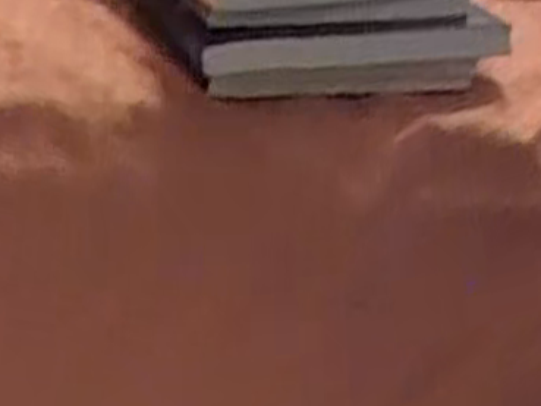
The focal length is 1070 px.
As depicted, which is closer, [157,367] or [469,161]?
[469,161]

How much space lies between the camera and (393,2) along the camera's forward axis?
1.809ft

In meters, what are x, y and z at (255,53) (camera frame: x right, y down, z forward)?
(-0.007, -0.072, 0.516)

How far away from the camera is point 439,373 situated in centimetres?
56.7

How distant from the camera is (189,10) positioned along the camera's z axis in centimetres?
52.7

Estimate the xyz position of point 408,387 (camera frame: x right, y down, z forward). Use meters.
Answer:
(0.074, 0.099, 0.570)

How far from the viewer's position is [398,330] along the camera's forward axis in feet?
1.848

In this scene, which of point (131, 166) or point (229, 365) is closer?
point (131, 166)

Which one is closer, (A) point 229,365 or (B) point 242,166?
(B) point 242,166

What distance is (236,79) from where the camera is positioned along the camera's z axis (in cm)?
52.4

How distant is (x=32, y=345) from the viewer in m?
0.597

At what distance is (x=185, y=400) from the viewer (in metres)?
0.598

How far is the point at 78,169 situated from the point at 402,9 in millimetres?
186

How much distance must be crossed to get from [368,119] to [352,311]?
10.2cm

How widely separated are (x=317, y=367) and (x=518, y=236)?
128 millimetres

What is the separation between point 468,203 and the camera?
0.548 m

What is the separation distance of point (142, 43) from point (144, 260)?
0.376ft

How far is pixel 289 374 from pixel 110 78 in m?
0.186

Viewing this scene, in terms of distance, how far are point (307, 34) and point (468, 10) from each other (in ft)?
0.318

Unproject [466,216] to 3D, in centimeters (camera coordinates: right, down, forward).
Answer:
(10.1, 0.7, 54.8)

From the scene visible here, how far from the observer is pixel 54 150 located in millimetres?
532
